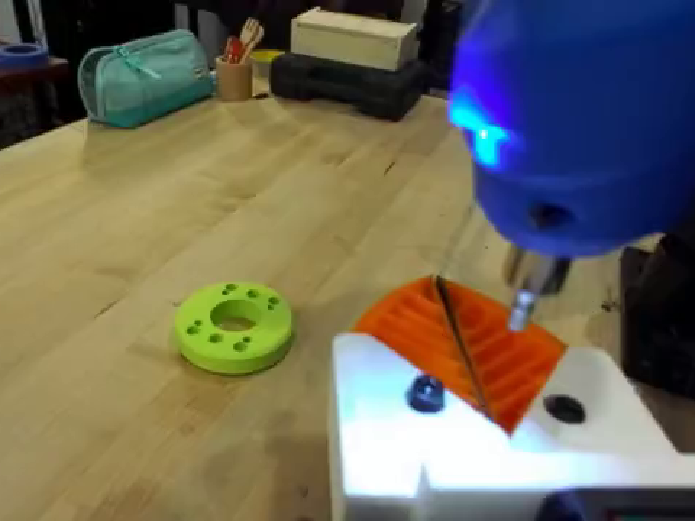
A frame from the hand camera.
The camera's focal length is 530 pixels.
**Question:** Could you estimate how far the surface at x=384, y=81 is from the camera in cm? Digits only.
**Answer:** 81.7

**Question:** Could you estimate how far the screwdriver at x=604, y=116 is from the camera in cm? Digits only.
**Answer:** 7.7

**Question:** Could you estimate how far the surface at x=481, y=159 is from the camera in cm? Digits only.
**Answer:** 9.4

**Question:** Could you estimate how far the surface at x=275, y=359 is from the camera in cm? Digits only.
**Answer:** 37.6

